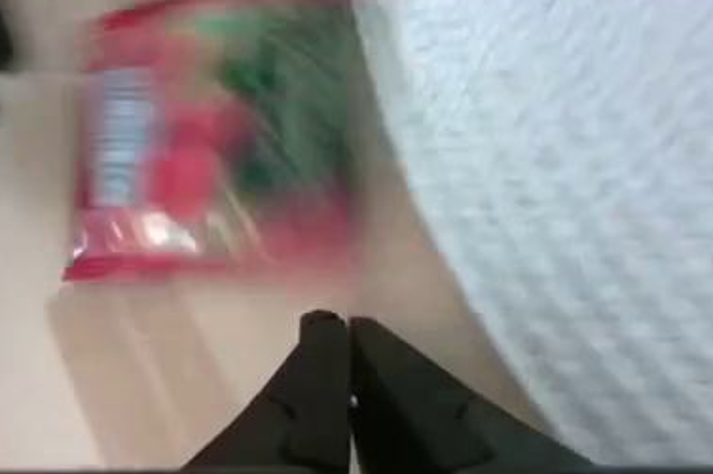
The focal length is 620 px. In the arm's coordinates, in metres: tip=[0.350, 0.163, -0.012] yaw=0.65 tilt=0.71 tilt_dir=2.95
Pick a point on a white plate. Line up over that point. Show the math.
White plate: at (666, 173)
Going straight down, the gripper lands at: (352, 337)
Error right in the image ≈ 0.050 m
Error up in the image ≈ 0.024 m
Image right, in the arm's axes = (cos(yaw), sin(yaw)) = (cos(0.65), sin(0.65)) = (0.796, 0.605)
Image up, in the arm's axes = (-sin(yaw), cos(yaw)) = (-0.605, 0.796)
Move = error right × image right + error up × image up = 0.050 × (0.796, 0.605) + 0.024 × (-0.605, 0.796) = (0.025, 0.049) m
Target = tip + move = (0.350, 0.163) + (0.025, 0.049) = (0.375, 0.212) m
Length of the move = √(0.025² + 0.049²) = 0.055 m
Already lined up (within 0.02 m)? 0.055 ≥ 0.02, so no
